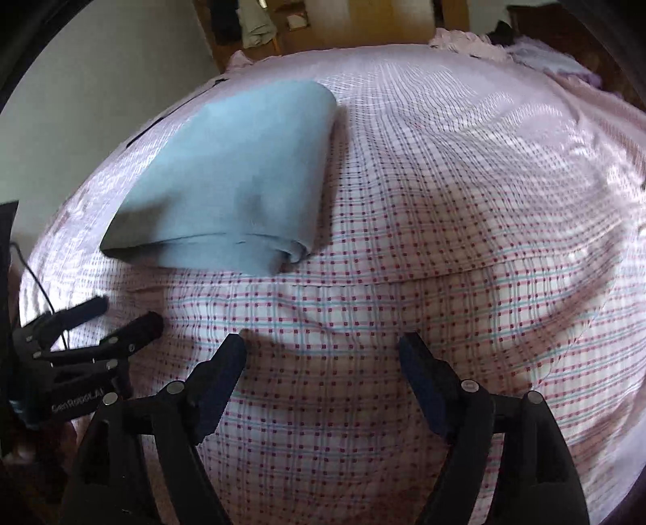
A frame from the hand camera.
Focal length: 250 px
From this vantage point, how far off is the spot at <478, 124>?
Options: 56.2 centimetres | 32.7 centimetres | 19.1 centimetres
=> 19.1 centimetres
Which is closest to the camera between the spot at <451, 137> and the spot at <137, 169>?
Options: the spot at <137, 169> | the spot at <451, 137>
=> the spot at <451, 137>
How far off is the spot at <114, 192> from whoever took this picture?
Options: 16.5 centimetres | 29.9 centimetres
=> 29.9 centimetres
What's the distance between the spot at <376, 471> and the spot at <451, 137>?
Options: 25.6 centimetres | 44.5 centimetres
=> 25.6 centimetres
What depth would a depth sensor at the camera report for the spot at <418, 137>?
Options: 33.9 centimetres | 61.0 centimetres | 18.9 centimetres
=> 18.9 centimetres
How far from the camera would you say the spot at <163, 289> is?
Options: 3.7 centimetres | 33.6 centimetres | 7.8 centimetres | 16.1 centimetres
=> 16.1 centimetres
